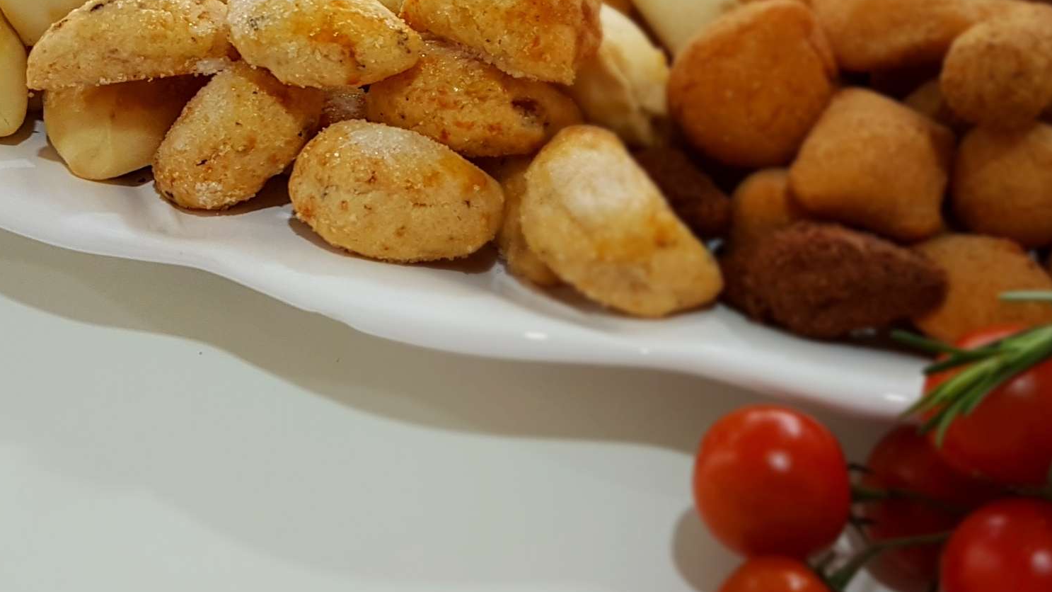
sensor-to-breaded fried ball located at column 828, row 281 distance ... 34.5 cm.
